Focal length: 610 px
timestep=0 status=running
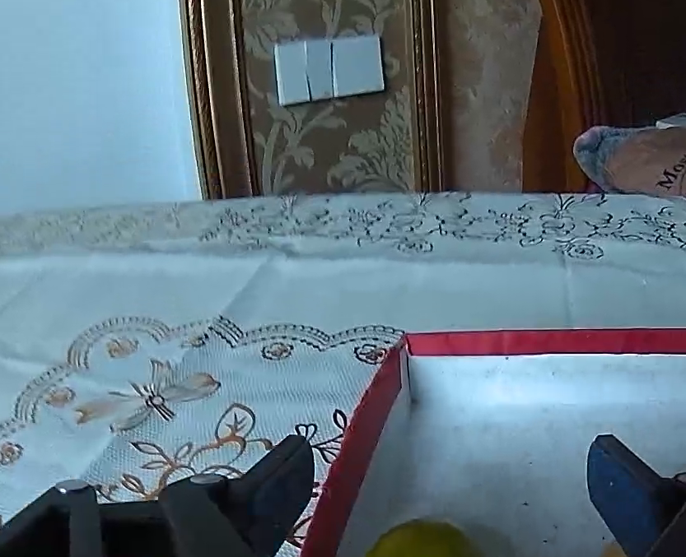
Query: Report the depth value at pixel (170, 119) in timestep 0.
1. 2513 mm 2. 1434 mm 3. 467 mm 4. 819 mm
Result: 4
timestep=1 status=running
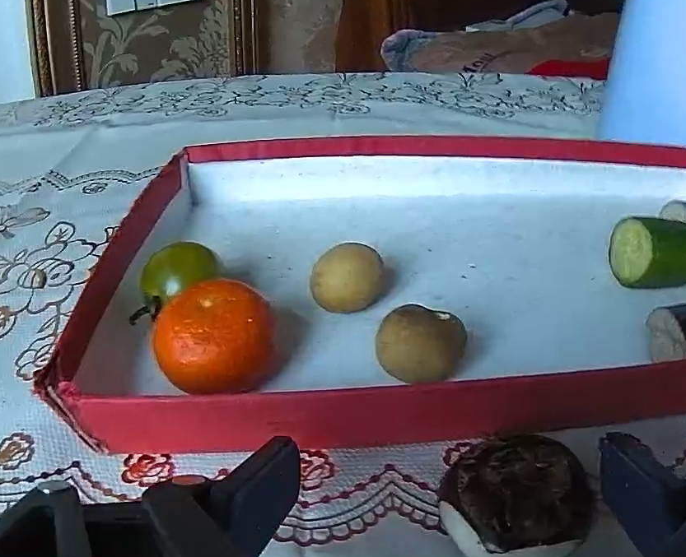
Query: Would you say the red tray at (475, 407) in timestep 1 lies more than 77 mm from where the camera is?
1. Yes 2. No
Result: 1
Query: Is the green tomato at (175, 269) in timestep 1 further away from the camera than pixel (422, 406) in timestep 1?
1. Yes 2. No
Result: 1
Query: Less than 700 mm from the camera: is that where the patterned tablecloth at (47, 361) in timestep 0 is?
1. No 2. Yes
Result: 2
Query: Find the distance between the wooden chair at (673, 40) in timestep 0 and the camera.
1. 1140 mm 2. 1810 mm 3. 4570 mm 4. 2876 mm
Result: 1
